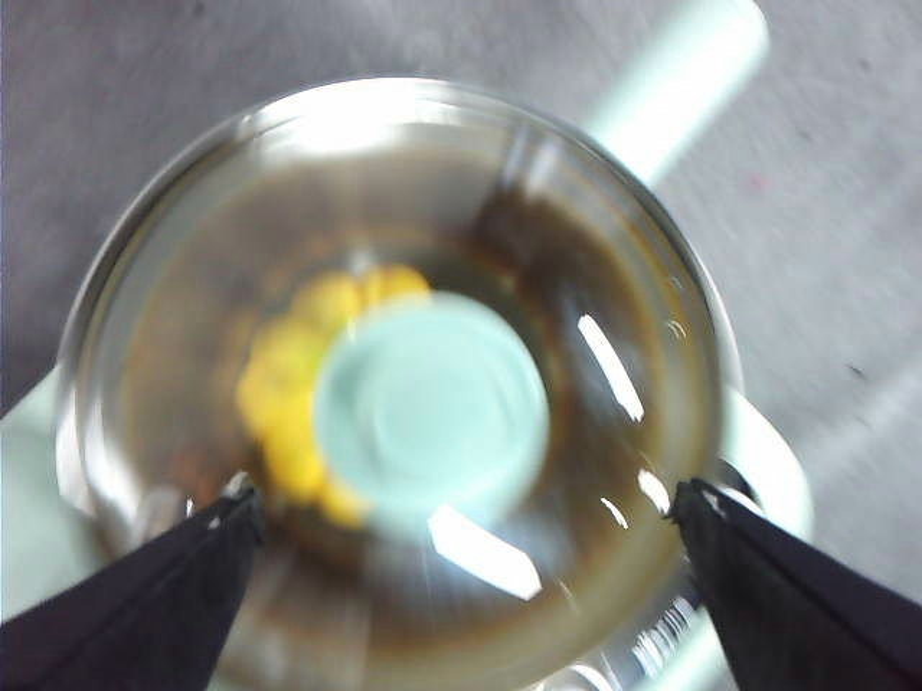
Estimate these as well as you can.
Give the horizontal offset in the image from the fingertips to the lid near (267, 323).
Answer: left: 5.1cm
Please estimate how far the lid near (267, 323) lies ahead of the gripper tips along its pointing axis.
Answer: 4.8cm
